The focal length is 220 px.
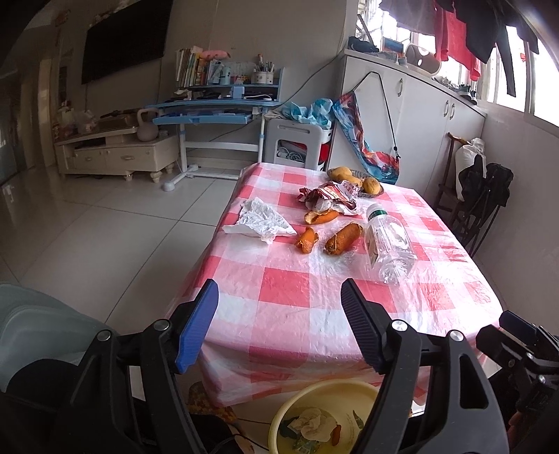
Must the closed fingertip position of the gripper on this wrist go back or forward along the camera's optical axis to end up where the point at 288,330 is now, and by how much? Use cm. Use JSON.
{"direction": "forward", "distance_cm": 6.2}

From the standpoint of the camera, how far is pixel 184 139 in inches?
53.22

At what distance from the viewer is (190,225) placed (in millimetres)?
1018

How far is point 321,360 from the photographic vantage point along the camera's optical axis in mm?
177

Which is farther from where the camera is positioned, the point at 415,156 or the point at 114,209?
the point at 415,156

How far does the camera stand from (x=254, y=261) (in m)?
0.269

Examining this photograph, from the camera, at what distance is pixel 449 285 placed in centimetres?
25.4

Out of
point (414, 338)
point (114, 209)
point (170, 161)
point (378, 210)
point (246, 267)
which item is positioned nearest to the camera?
point (414, 338)

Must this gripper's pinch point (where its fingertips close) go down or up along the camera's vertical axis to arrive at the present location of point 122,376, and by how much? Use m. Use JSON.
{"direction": "down", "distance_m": 0.022}

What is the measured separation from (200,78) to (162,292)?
4.423 feet

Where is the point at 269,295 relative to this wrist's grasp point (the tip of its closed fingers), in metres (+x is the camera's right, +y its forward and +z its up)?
(-0.010, 0.097, -0.040)

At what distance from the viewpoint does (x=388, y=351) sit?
63 mm

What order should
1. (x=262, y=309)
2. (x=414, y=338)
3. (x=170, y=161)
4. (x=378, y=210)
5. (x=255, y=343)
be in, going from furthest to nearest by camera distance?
(x=170, y=161)
(x=378, y=210)
(x=262, y=309)
(x=255, y=343)
(x=414, y=338)

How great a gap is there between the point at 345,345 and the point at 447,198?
1.626 meters

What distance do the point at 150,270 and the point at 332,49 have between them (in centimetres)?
166.7

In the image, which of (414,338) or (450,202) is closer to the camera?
(414,338)

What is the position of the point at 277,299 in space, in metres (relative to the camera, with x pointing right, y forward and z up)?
(-0.001, 0.224, -0.079)

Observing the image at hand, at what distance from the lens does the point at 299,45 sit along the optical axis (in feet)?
3.511

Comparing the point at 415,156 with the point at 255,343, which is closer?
the point at 255,343

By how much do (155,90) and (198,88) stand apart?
18.29 inches

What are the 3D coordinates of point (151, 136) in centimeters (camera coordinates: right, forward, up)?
(-88.3, 121.3, 62.7)

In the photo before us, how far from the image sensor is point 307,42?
41.38 inches

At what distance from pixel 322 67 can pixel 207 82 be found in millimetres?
792

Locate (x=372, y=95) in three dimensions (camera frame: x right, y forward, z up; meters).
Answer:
(0.562, 1.025, 0.784)

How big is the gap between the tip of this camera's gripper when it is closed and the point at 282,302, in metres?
0.102

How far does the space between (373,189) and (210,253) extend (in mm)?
396

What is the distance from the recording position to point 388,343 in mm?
66
